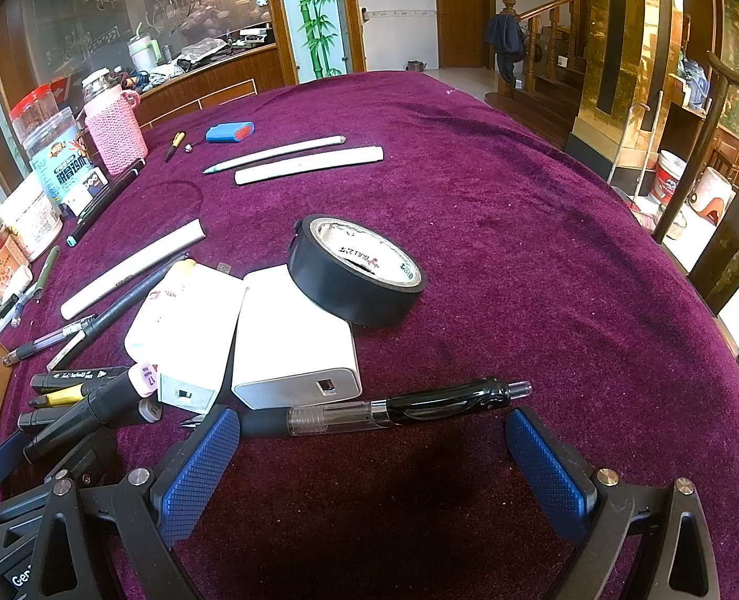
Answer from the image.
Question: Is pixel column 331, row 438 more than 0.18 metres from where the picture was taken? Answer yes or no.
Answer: no

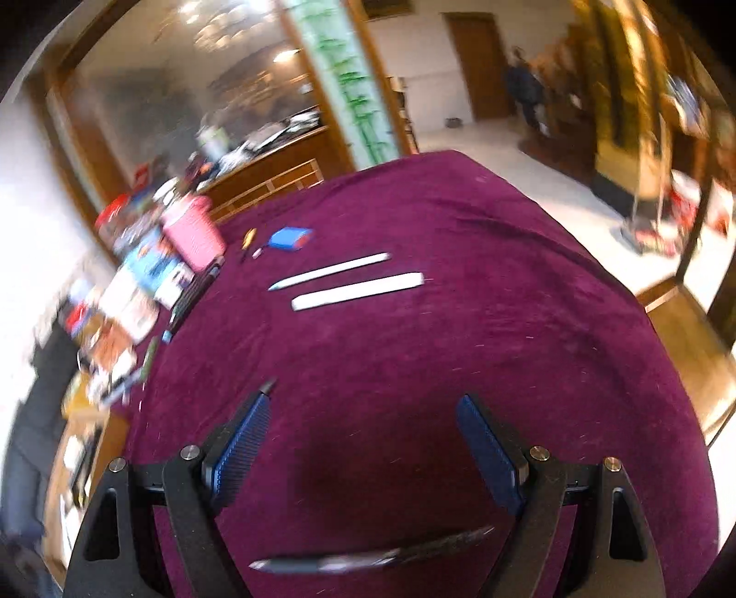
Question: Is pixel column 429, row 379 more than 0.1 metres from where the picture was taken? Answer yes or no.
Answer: yes

